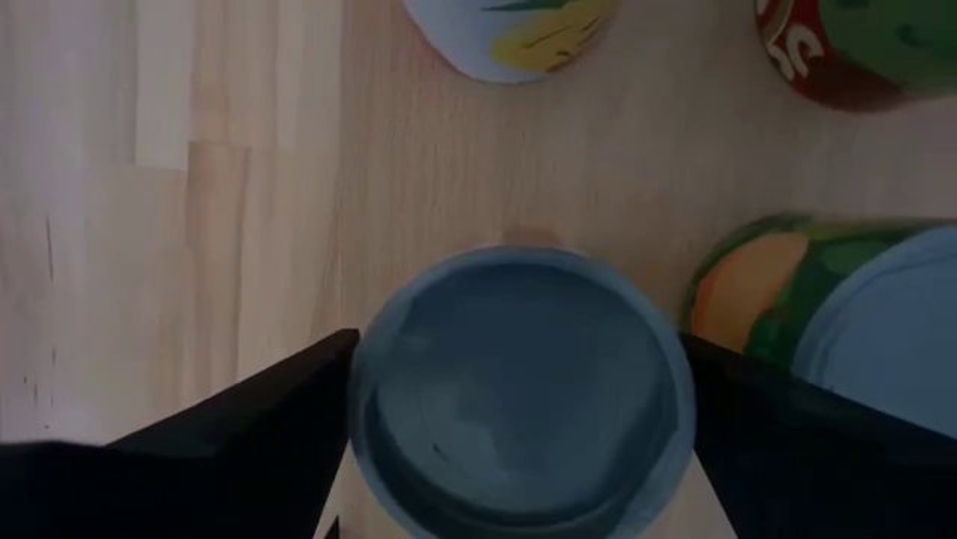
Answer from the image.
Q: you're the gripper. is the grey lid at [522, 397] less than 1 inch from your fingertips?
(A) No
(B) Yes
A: (B)
